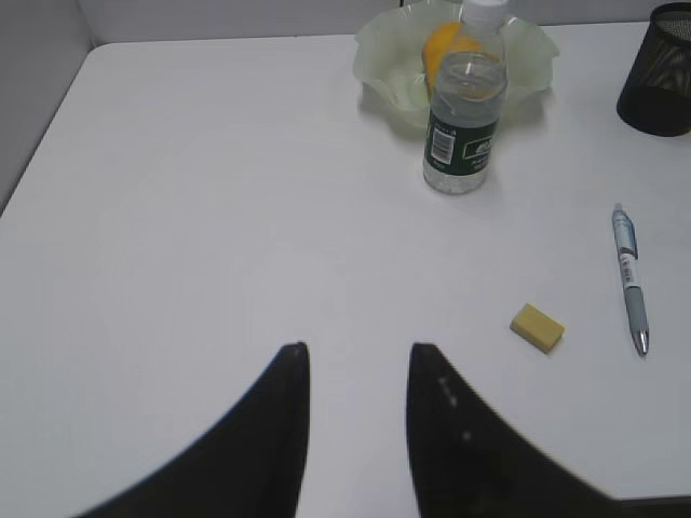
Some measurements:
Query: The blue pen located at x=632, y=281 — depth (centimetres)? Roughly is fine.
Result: 41 centimetres, roughly.
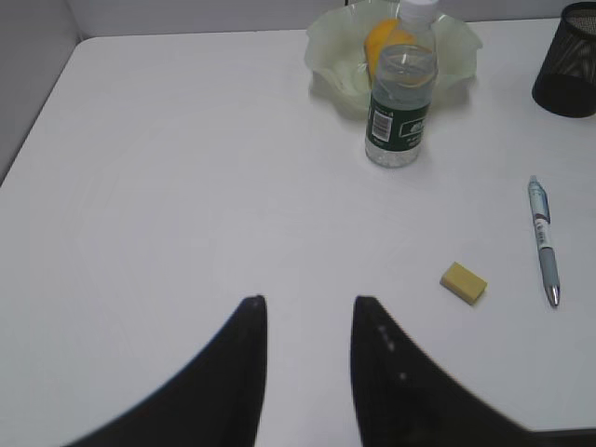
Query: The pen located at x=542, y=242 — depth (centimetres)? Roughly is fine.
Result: 41 centimetres, roughly.
